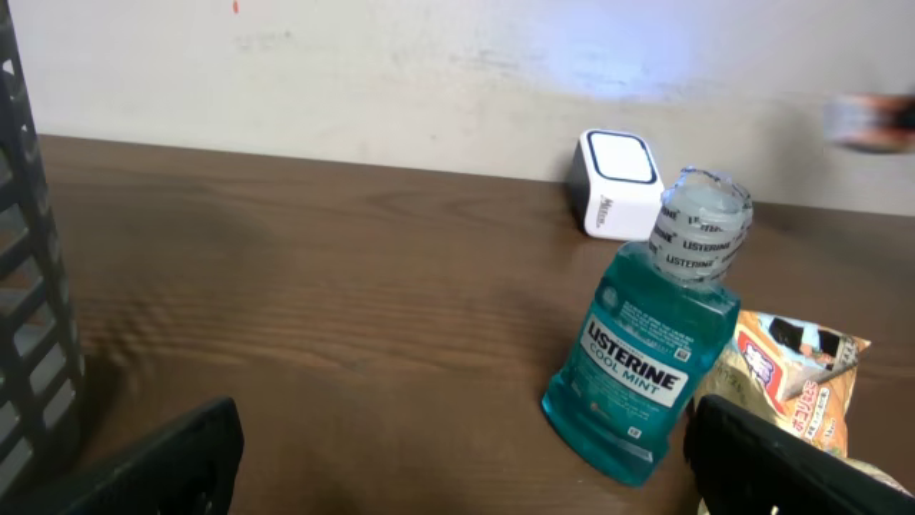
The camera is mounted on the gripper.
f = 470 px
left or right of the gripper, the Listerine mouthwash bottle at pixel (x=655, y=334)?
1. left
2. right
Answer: 2.
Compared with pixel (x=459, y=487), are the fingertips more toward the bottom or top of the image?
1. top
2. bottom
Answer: 1.
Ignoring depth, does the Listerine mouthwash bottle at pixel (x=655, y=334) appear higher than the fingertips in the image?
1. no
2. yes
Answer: 2.
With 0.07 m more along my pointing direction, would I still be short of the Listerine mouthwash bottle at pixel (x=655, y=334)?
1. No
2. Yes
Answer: 2.
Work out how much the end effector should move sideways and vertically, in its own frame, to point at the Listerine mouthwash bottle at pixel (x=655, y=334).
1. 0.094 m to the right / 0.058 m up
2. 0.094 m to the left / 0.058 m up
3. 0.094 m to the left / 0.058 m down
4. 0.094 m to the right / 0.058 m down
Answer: 4.
